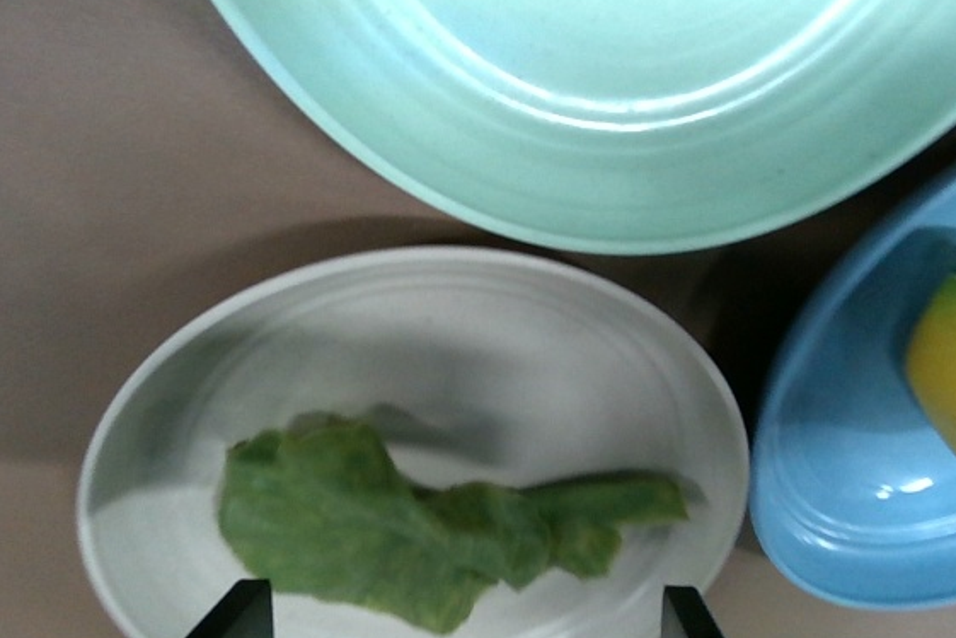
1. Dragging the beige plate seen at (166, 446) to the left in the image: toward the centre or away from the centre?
away from the centre
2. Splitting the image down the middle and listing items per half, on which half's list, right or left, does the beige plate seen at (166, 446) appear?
left
